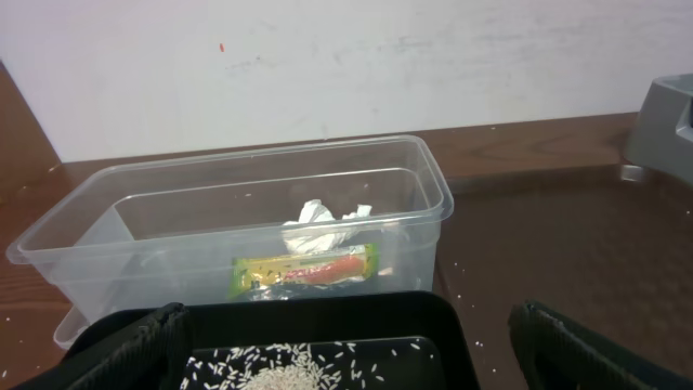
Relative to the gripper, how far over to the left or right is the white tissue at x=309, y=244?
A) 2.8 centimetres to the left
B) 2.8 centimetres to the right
A

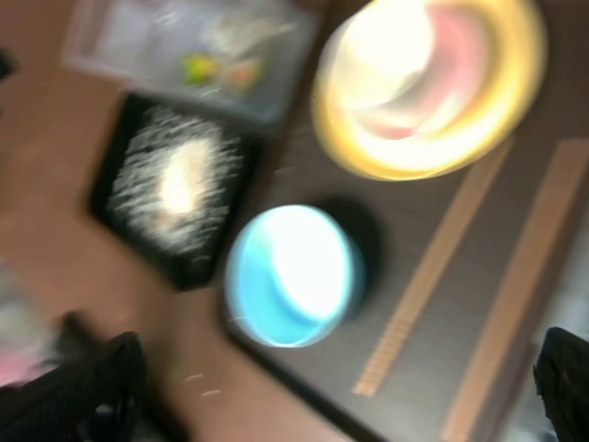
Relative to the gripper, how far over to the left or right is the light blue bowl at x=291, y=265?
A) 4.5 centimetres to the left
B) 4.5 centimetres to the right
A

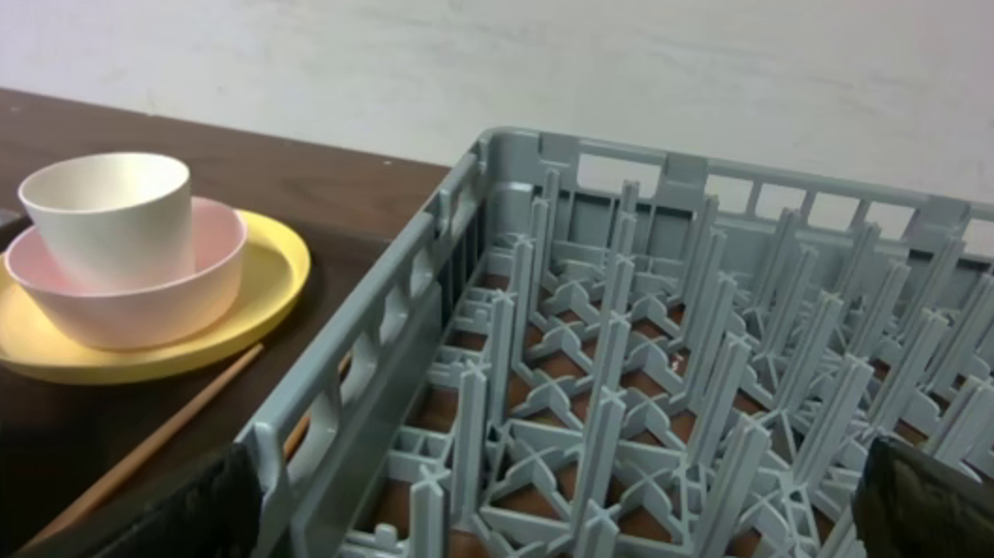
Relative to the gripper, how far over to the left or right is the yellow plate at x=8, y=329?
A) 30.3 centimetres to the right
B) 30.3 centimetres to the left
B

